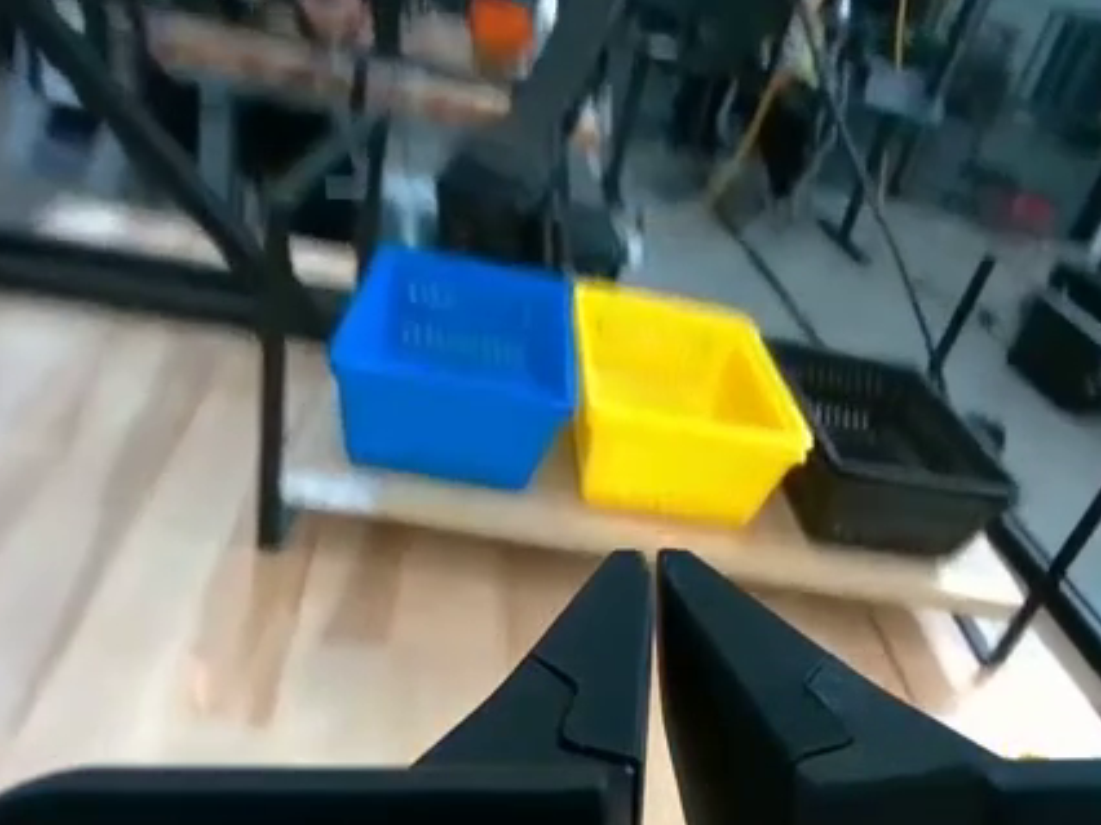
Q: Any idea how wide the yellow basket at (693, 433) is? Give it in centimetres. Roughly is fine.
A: 12 centimetres
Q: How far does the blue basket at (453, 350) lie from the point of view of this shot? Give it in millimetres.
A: 519 millimetres
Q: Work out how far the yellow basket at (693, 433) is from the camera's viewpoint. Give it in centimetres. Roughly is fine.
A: 40 centimetres
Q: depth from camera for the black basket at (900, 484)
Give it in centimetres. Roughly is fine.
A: 42 centimetres
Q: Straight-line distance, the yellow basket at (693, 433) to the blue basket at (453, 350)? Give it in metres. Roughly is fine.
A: 0.19 metres
